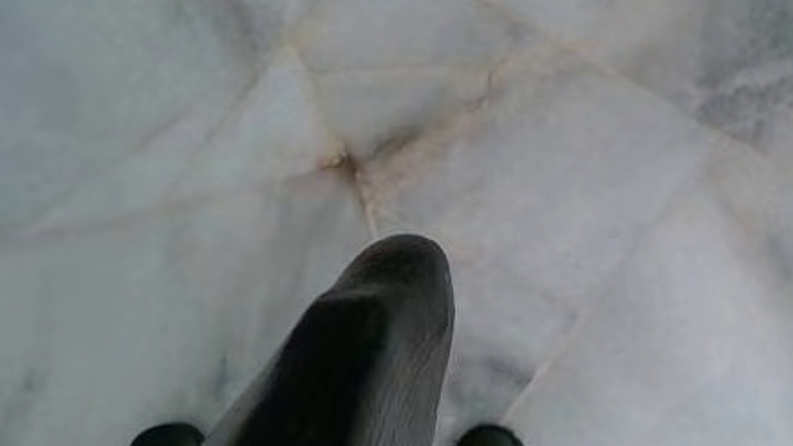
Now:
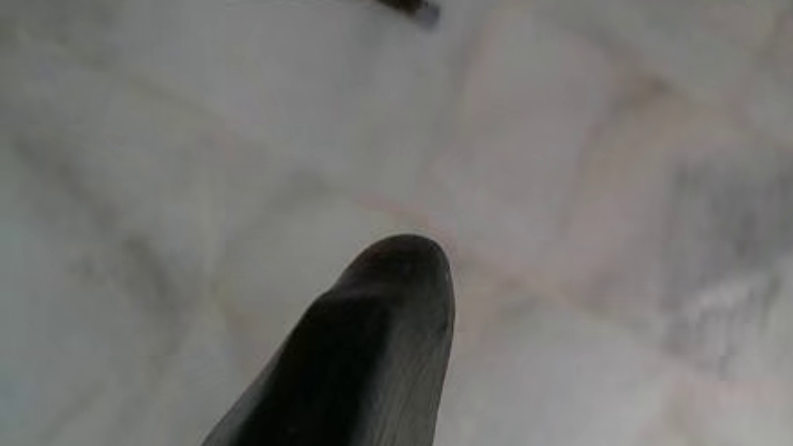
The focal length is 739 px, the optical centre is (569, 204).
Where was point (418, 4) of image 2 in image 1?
out of view
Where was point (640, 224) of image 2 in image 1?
[684, 10]
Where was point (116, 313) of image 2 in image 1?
[201, 47]
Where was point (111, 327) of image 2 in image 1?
[196, 59]
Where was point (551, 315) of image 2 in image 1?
[599, 80]
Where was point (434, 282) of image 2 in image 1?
on the gripper
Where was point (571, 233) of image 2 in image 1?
[620, 12]
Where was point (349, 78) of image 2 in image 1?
out of view
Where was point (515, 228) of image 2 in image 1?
[569, 4]
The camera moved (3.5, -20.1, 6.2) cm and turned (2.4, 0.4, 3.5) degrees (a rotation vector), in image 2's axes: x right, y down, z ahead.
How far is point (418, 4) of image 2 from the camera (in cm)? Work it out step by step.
Match in image 1: out of view, so can't triangulate
Depth ≈ 77.8 cm
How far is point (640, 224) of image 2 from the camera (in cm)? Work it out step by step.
Match in image 1: (684, 10)
Lens distortion: small
Corrected for the turn = (684, 10) rotated by (-2.4, -0.4, -3.5) degrees = (667, 37)
Parallax in y = 37 − 224 = -187 px
Pixels from centre = 37 − 204 = -167 px
Depth = (focal length × move down − pixels from centre × move ahead) / parallax = (739 × (-20.1) − (-167) × 6.2) / (-187) = (-14853.9 − (-1035.4)) / (-187) = -13818.5 / (-187) = 73.9 cm
